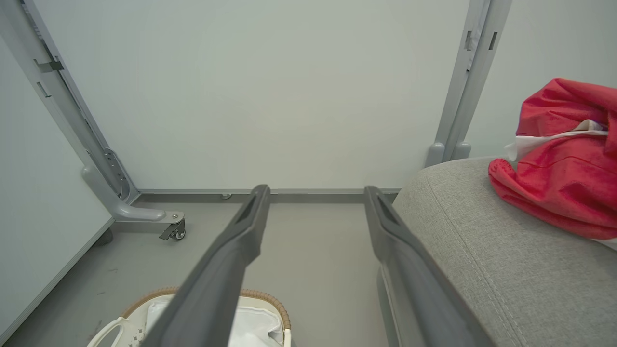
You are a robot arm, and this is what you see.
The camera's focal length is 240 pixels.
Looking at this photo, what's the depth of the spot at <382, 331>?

It's 47.8 cm away.

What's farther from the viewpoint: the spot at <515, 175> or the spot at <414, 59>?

The spot at <414, 59> is farther.

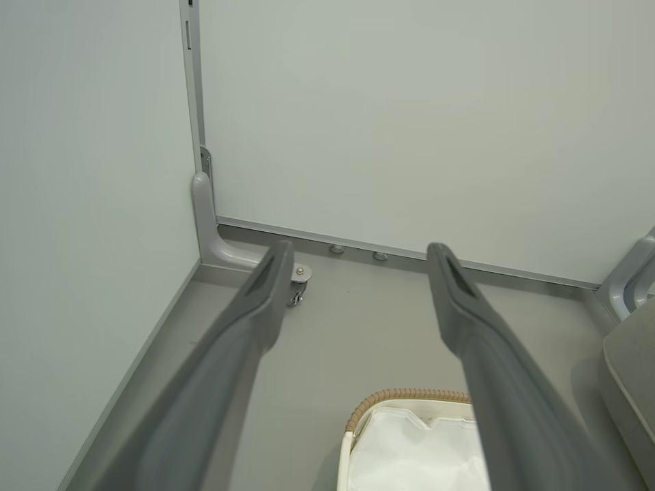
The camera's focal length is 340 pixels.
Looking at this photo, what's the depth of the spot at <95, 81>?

It's 29.5 cm away.

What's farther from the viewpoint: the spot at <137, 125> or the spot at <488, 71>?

The spot at <488, 71> is farther.

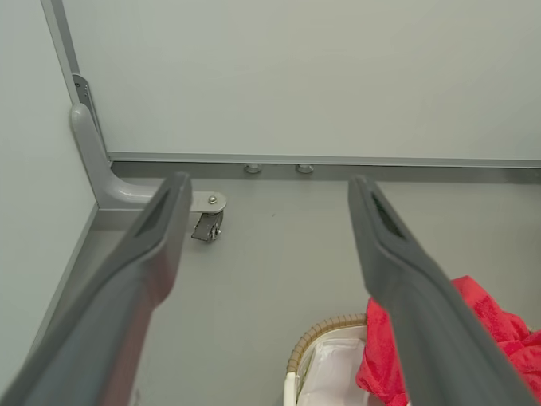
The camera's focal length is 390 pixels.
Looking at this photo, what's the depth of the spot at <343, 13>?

It's 56.1 cm away.

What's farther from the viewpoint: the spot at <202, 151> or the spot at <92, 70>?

The spot at <202, 151> is farther.

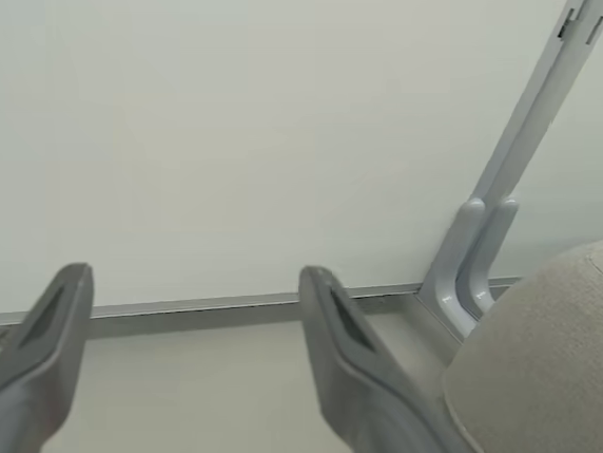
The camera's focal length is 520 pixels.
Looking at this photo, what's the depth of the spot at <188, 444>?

It's 59.1 cm away.

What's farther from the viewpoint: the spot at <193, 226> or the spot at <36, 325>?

The spot at <193, 226> is farther.

